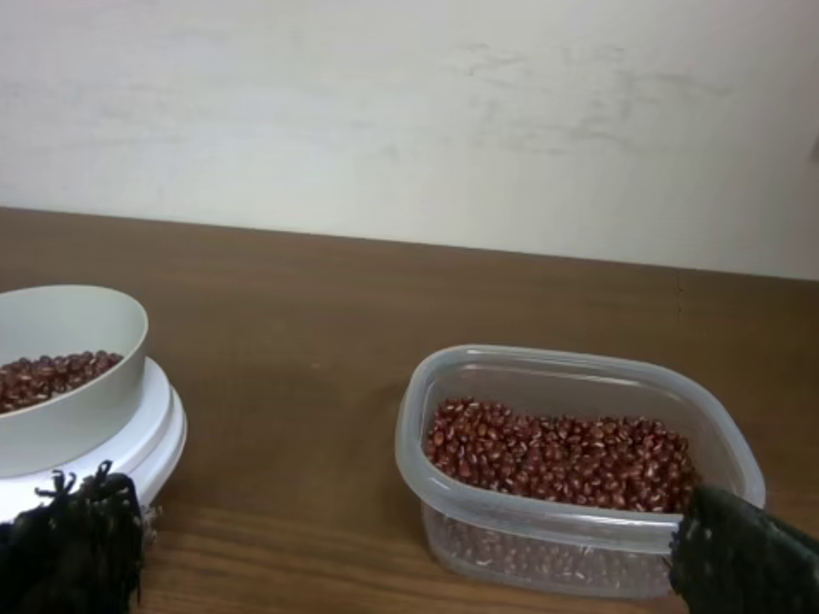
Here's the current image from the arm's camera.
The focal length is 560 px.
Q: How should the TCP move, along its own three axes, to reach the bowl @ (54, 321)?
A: 21.5 cm to the left, 7.5 cm down, 22.1 cm forward
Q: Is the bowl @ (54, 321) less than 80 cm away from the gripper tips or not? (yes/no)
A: Yes
